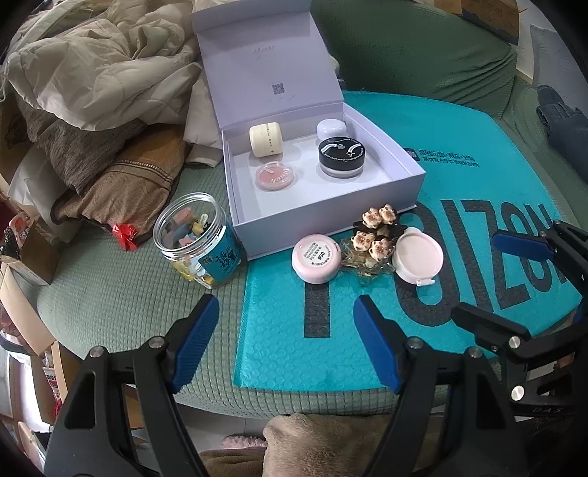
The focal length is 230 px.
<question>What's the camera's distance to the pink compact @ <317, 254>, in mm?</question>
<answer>~215 millimetres</answer>
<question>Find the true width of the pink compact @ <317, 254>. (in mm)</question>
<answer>~46 millimetres</answer>
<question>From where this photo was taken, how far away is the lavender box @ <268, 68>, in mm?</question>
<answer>~301 millimetres</answer>
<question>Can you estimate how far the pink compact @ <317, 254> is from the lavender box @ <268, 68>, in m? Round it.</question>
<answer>~0.31 metres</answer>
